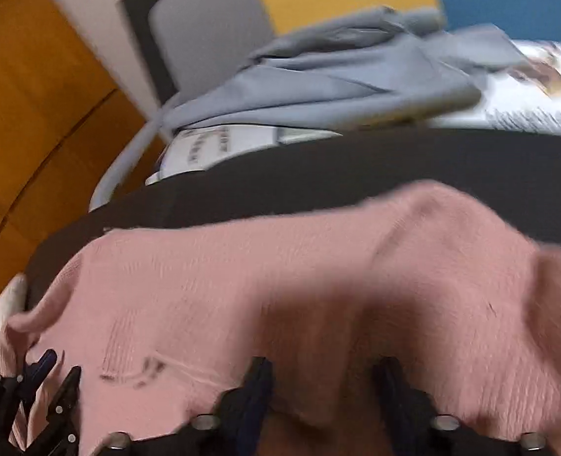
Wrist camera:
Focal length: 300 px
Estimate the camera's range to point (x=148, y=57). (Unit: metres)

0.881 m

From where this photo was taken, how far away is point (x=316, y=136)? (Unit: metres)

0.493 m

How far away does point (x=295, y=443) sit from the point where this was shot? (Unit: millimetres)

97 mm

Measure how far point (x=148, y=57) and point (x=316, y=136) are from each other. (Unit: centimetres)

80.9 cm

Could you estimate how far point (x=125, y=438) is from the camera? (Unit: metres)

0.062 m

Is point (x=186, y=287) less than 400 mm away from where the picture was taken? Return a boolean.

True

